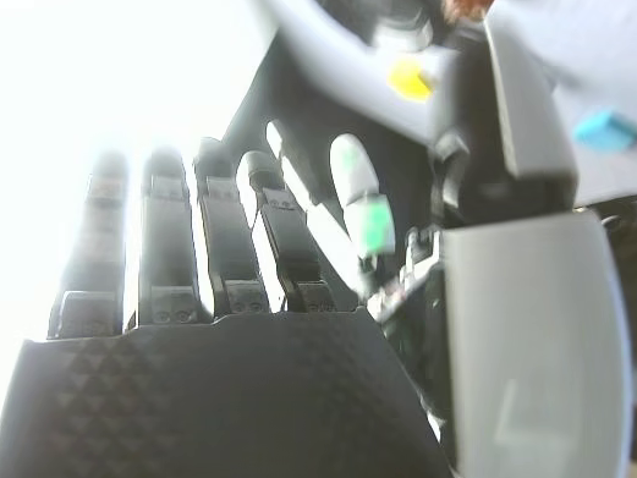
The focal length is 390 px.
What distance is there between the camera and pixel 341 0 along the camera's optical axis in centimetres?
41.4

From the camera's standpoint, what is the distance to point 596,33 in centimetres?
29.8

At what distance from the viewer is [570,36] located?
0.315m

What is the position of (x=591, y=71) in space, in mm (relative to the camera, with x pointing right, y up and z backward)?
(237, 146, -340)

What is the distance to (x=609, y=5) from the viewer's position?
0.877ft

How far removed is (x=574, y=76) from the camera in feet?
1.176

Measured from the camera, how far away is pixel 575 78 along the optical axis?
36.1 centimetres

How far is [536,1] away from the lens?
304 millimetres

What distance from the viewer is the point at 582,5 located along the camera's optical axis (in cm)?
28.0

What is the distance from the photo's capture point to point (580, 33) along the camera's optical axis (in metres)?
0.307
